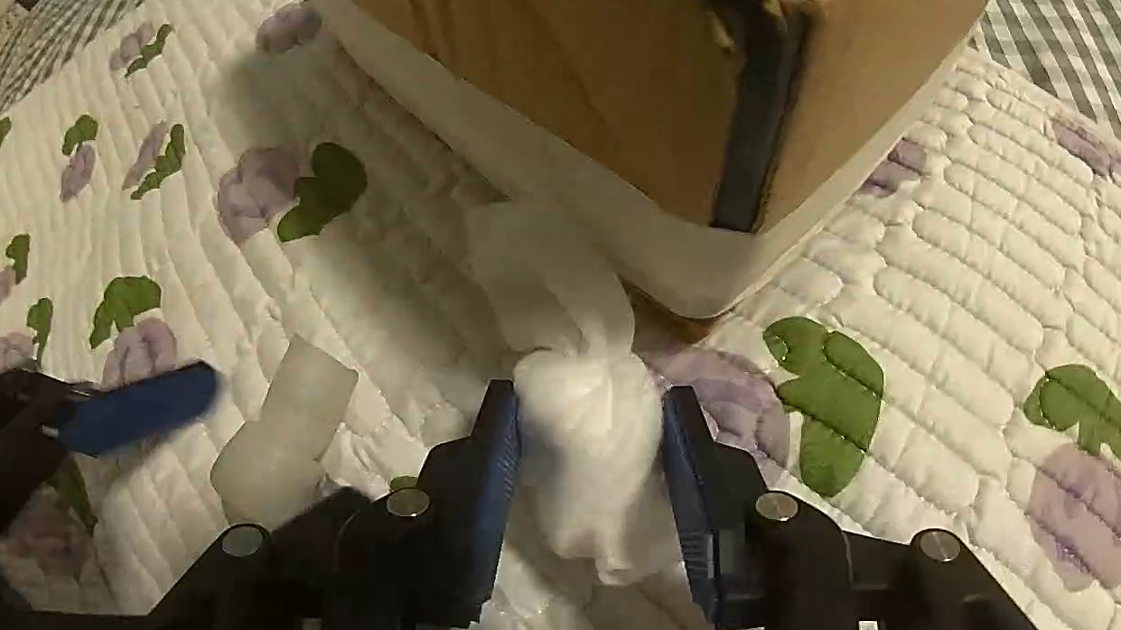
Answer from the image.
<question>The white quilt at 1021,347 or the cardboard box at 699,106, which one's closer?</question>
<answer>The nearer one is the cardboard box.</answer>
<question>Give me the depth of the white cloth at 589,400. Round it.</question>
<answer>It's 11 cm away.</answer>
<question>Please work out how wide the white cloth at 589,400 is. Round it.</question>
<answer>Best guess: 3 cm.</answer>
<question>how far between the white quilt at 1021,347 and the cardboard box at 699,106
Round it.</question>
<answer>~13 cm</answer>
